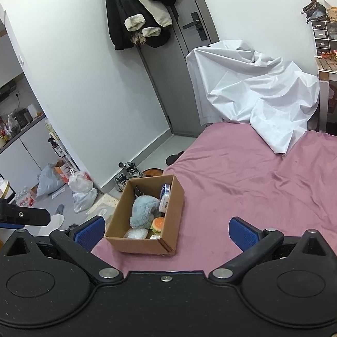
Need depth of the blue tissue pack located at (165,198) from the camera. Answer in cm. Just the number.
49.2
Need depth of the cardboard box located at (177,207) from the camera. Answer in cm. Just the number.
49.7
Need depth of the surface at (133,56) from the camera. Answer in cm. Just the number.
149.0
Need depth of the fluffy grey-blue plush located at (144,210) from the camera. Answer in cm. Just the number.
49.0
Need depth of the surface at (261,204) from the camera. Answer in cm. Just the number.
45.0
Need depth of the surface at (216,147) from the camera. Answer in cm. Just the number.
71.3
